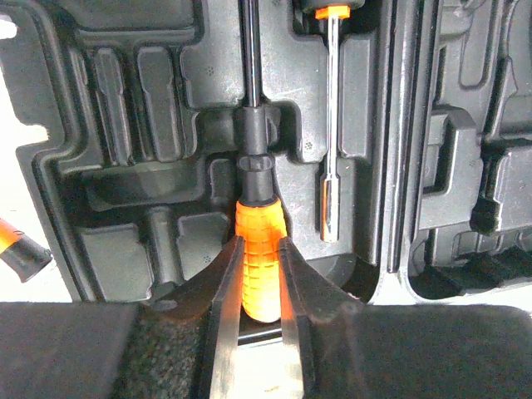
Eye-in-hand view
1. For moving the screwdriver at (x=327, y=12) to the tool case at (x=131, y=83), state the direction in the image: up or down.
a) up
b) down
b
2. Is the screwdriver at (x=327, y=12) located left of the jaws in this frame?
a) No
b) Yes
a
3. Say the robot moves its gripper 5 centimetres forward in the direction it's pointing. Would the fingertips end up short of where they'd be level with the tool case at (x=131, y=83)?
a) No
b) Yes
a
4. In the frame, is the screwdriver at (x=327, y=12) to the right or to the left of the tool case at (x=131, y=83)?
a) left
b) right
b
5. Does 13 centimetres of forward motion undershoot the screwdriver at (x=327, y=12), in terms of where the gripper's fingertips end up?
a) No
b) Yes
a
